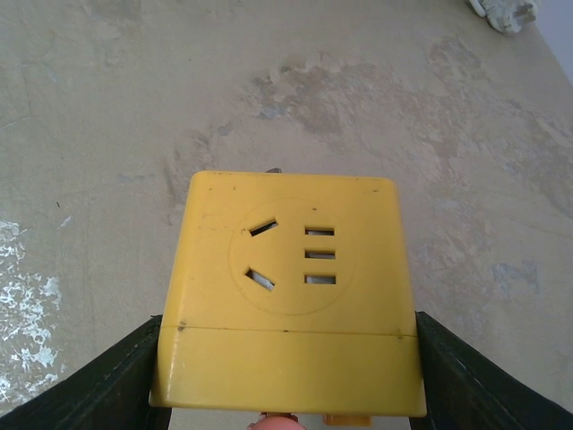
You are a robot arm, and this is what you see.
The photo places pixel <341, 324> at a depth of 77 mm.
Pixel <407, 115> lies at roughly 350 mm from the camera.
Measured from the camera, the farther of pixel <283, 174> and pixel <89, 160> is pixel <89, 160>.
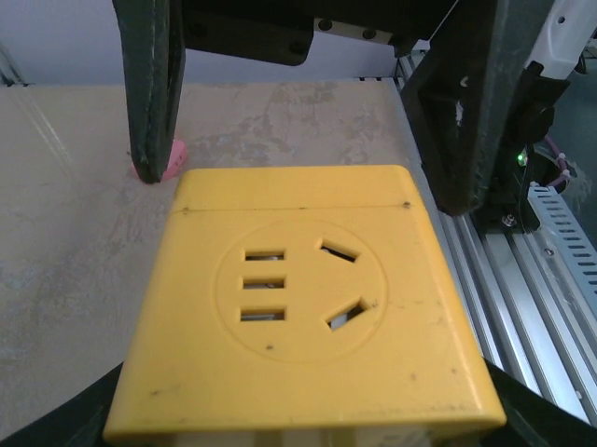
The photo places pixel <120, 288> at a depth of 367 mm.
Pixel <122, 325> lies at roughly 342 mm from the camera.
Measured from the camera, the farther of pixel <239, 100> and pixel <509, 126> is pixel <239, 100>.
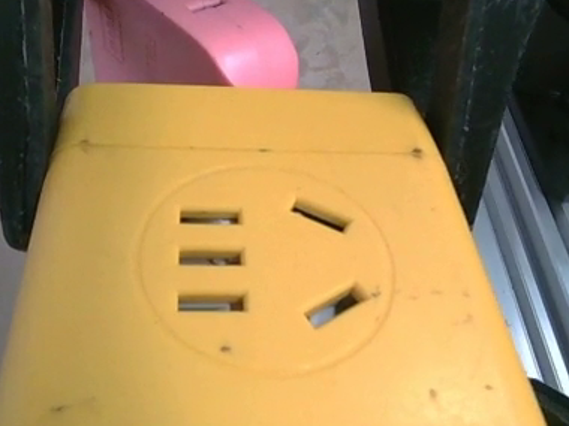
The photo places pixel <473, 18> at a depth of 87 mm.
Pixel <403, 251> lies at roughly 75 mm from the camera.
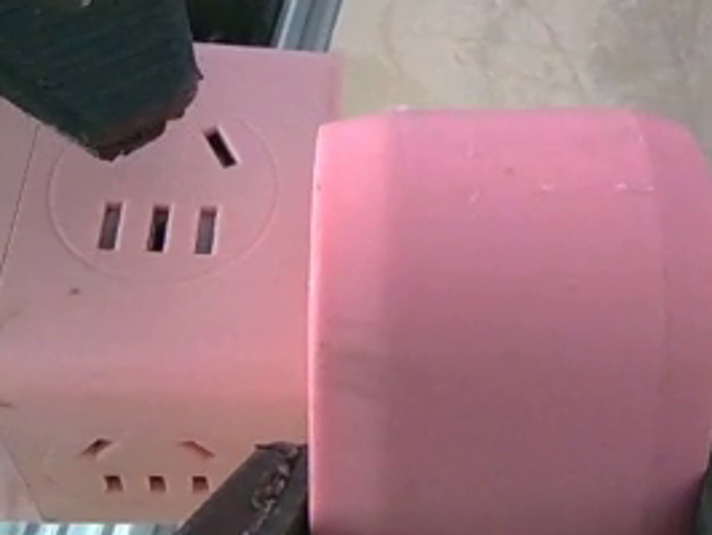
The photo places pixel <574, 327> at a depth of 76 mm.
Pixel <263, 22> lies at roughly 533 mm from the camera.
